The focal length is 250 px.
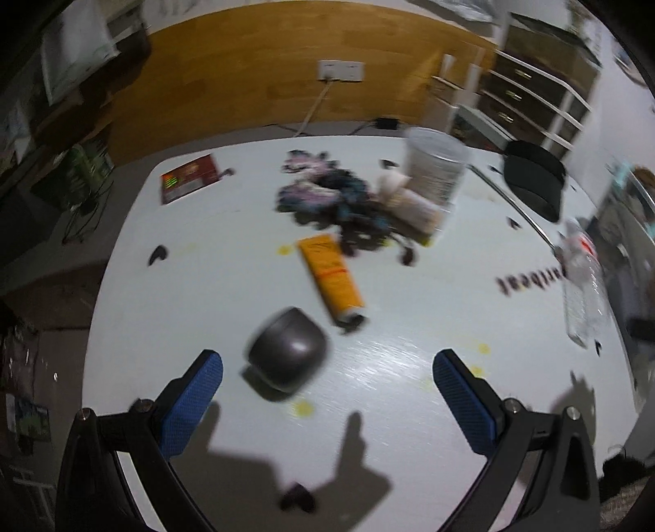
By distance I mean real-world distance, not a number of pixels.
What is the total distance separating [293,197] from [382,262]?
124mm

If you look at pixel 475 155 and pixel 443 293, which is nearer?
pixel 443 293

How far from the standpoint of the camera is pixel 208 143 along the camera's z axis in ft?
2.60

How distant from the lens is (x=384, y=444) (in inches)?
6.43

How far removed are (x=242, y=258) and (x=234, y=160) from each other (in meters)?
0.21

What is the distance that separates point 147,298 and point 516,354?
0.40 m

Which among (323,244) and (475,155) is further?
(475,155)

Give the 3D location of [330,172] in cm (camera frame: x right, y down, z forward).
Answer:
(0.6, -13.4, 29.1)

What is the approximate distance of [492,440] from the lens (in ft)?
0.17

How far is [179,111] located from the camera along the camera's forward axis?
2.298 feet

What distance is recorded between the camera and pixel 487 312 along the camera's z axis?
22.7 cm

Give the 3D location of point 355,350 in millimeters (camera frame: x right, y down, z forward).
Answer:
(25, 59, 206)

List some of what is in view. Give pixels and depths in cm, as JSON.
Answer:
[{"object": "socket", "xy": [343, 69], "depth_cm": 69.6}, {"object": "red card box", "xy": [187, 182], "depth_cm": 29.5}, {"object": "white tub", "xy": [435, 168], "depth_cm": 24.7}, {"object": "orange tube", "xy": [330, 277], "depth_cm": 22.3}, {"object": "tipped jar", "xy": [409, 204], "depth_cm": 25.3}, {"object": "white table", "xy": [409, 388], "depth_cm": 18.8}]

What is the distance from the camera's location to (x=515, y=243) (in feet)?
0.94

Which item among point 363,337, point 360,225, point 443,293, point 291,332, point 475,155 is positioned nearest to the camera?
point 291,332

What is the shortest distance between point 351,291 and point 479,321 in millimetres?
141

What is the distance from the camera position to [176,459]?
0.466 feet

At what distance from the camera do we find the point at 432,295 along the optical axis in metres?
0.24
